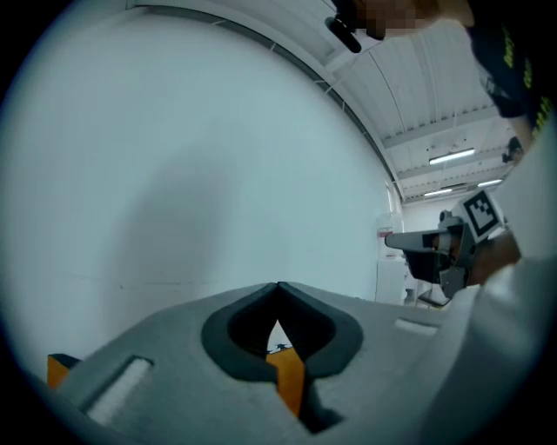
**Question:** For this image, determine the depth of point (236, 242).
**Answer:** Around 37.2 cm.

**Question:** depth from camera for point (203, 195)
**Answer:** Around 33.1 cm.

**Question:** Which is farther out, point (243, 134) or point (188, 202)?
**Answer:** Point (243, 134).

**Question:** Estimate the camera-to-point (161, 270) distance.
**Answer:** Around 24.5 cm.

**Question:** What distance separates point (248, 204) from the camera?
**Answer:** Around 41.2 cm.

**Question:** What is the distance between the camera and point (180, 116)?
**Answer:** Around 29.4 cm.

